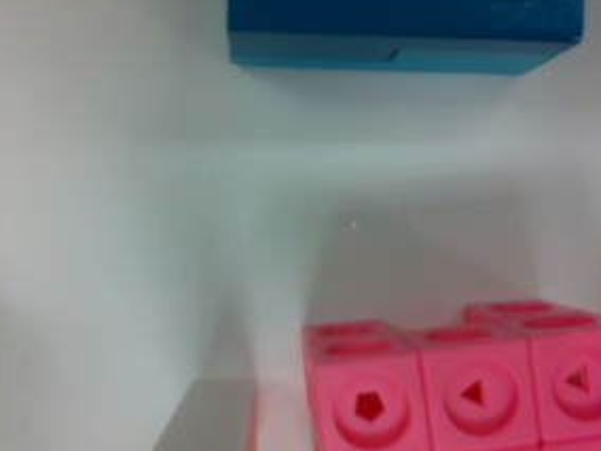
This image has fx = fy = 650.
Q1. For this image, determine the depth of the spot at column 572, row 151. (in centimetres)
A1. 15.8 cm.

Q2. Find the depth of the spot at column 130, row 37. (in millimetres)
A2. 153 mm.

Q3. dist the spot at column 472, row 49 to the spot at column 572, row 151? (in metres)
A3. 0.041 m.

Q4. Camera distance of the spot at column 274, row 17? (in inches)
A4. 5.0 in.

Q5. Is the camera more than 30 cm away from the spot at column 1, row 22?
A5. No.

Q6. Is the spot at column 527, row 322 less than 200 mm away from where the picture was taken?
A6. Yes.

